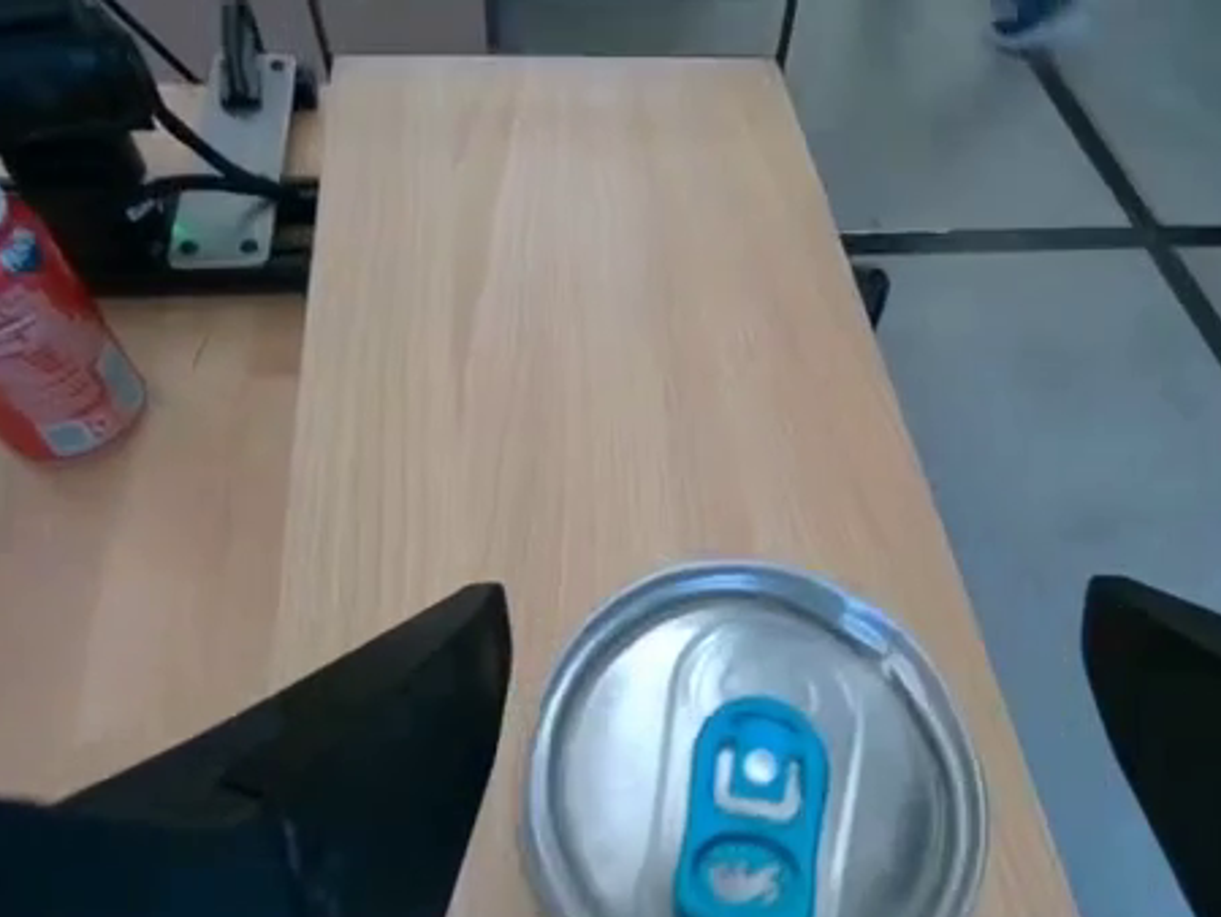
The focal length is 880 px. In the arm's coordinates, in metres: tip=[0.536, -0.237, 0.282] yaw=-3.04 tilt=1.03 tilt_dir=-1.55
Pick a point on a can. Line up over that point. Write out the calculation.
Can: at (752, 823)
Where the gripper would land: (687, 885)
Error right in the image ≈ 0.015 m
Error up in the image ≈ 0.014 m
Image right, in the arm's axes = (cos(yaw), sin(yaw)) = (cos(-3.04), sin(-3.04)) = (-0.995, -0.101)
Image up, in the arm's axes = (-sin(yaw), cos(yaw)) = (0.101, -0.995)
Move = error right × image right + error up × image up = 0.015 × (-0.995, -0.101) + 0.014 × (0.101, -0.995) = (-0.014, -0.015) m
Goal = tip + move = (0.536, -0.237) + (-0.014, -0.015) = (0.522, -0.252) m
Length of the move = √((-0.014)² + (-0.015)²) = 0.021 m
Already lined up (within 0.02 m)? 0.021 ≥ 0.02, so no
